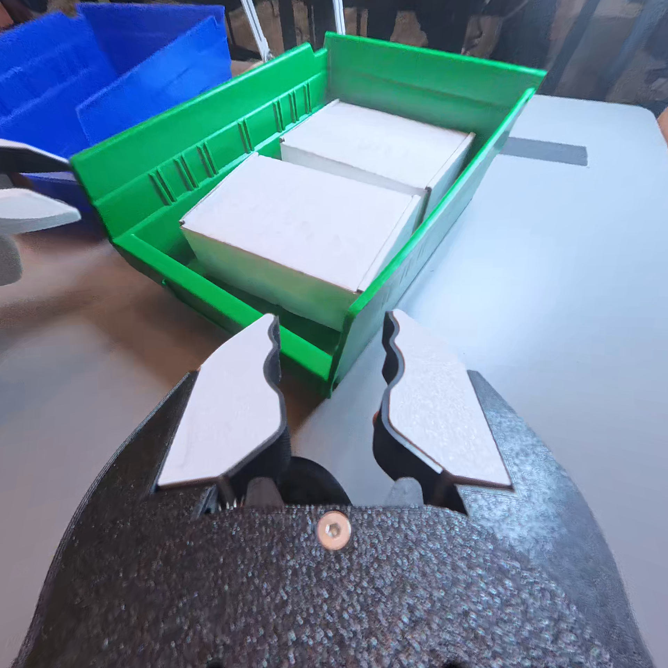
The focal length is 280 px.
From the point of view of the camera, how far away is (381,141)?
26.2cm

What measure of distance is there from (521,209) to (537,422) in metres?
0.227

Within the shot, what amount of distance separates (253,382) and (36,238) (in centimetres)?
36.8

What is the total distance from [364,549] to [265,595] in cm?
1.6

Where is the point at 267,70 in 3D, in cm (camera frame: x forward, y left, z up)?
(24.7, 5.9, 23.2)

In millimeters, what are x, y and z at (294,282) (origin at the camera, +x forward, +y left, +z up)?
(194, 27, 36)

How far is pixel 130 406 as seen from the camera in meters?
0.198

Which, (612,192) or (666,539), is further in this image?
(612,192)

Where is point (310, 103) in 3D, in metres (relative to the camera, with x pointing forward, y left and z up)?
(0.296, 0.025, 0.243)

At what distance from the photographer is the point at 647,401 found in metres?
0.190

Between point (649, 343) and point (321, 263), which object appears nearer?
point (321, 263)

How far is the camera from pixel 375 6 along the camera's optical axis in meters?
1.212

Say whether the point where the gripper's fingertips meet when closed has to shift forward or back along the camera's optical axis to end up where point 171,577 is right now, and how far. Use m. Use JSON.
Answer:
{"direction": "back", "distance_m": 0.100}

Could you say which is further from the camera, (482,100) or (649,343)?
(482,100)

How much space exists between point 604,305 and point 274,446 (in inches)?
11.43

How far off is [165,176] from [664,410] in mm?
389

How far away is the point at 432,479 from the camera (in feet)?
0.209

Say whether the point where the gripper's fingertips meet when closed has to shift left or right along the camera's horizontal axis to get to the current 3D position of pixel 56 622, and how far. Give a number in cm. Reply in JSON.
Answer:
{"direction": "left", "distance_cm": 4.2}

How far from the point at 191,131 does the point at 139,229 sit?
87 millimetres

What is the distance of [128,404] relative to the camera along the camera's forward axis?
0.653 ft

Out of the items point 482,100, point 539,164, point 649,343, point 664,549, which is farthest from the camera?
point 539,164

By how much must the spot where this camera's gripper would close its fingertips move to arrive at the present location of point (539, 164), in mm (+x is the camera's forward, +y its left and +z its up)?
(189, -245, 193)

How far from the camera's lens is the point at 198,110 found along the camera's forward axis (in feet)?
0.704

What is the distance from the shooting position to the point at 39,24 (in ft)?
1.104

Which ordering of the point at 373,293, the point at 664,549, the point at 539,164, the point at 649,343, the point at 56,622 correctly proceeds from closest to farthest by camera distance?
the point at 56,622, the point at 373,293, the point at 664,549, the point at 649,343, the point at 539,164

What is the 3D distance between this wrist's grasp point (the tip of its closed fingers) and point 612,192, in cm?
37.1

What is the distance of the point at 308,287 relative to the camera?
0.629 feet
